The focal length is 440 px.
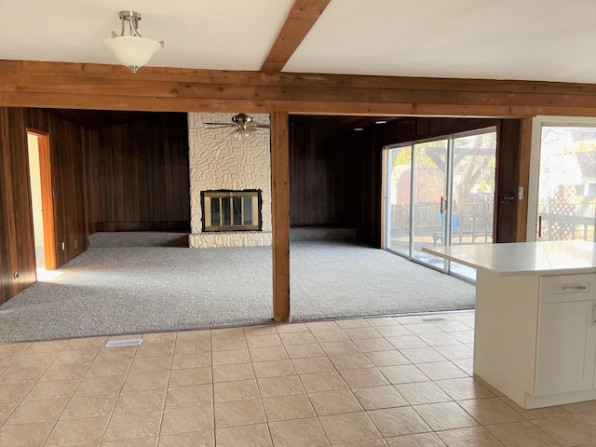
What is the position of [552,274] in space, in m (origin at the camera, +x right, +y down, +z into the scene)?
(1.39, 0.28, 2.42)

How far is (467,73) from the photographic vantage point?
12.7 ft

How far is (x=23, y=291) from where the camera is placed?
5.15m

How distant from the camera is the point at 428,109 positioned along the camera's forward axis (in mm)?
4047

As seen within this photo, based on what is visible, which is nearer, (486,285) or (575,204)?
(486,285)

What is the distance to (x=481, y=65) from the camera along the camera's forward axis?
364cm

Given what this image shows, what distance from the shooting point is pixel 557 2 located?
235cm

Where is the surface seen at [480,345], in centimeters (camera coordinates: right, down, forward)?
(120, 79, 290)

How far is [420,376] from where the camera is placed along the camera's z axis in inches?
116

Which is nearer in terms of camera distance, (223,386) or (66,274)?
(223,386)

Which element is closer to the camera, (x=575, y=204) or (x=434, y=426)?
(x=434, y=426)

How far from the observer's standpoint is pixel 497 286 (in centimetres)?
274

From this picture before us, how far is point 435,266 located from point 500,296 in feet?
12.1

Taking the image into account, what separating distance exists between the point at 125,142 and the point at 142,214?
150 centimetres

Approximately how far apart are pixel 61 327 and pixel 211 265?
113 inches

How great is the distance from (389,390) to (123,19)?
2.69m

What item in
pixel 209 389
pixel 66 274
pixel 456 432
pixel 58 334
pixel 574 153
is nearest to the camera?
pixel 456 432

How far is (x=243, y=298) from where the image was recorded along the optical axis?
4855 millimetres

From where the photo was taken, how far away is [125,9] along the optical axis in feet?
7.88

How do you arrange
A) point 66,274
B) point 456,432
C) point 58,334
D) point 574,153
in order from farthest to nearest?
point 66,274 > point 574,153 > point 58,334 > point 456,432

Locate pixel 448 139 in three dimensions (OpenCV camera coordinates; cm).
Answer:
(198, -111, 584)

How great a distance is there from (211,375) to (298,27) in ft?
7.45

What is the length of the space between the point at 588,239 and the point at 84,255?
733 centimetres
